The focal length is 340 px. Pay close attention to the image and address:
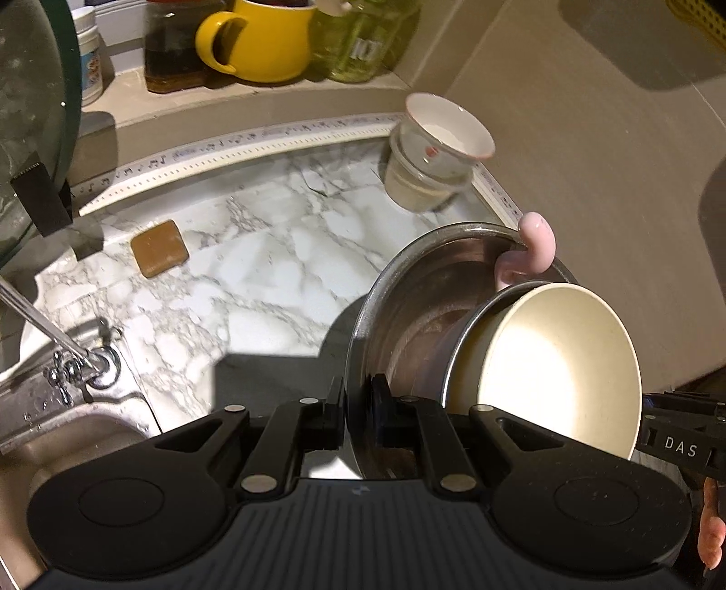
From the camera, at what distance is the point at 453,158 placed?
319mm

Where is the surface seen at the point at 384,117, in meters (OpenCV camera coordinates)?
(0.033, -0.231, 0.386)

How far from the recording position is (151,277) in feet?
0.90

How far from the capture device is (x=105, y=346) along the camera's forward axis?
240 millimetres

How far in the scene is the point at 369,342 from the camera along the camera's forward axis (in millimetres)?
140

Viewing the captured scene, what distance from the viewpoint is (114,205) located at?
24.5 centimetres

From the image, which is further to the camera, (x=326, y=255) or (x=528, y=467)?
(x=326, y=255)

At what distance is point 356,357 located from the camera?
13.7 cm

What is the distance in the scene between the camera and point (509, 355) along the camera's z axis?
15.5cm

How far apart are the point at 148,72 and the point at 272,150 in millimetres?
155

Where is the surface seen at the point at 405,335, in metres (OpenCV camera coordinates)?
(0.024, 0.017, 0.167)

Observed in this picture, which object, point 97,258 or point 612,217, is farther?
point 612,217

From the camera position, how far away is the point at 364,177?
1.388 ft

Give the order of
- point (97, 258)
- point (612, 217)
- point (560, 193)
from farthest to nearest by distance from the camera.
point (560, 193)
point (612, 217)
point (97, 258)

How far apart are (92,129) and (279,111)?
0.18 metres

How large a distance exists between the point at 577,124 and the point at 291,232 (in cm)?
34.2

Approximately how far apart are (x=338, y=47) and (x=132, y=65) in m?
0.21

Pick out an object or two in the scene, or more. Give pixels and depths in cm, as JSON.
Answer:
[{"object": "cream-coloured bowl", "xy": [558, 363], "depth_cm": 15.8}, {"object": "white marble-patterned table", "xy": [272, 254], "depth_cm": 33.1}, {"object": "brown square sponge", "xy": [159, 248], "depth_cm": 27.8}, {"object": "curved pink handle", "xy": [531, 250], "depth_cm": 15.9}, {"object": "round stainless steel bowl", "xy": [422, 291], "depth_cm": 16.6}]
